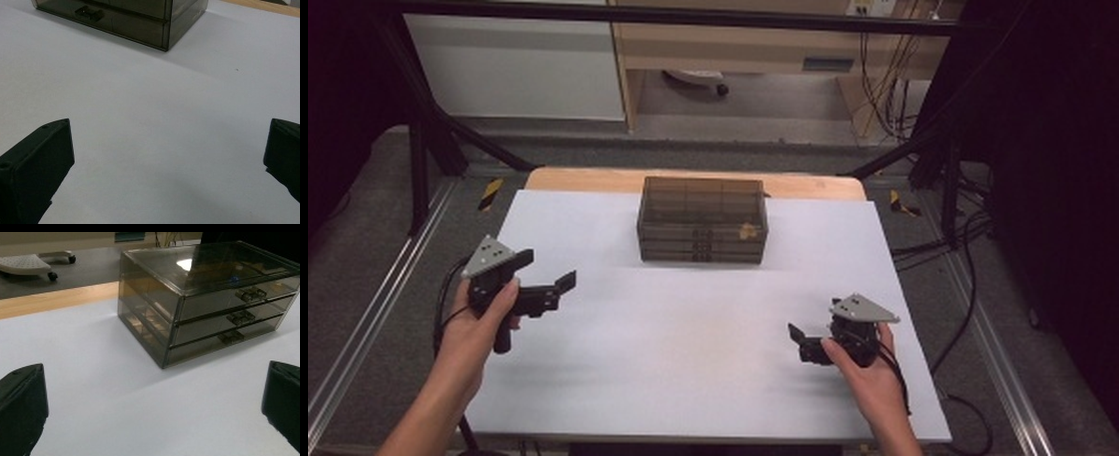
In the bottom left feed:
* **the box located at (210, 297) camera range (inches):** 10
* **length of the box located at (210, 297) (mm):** 270
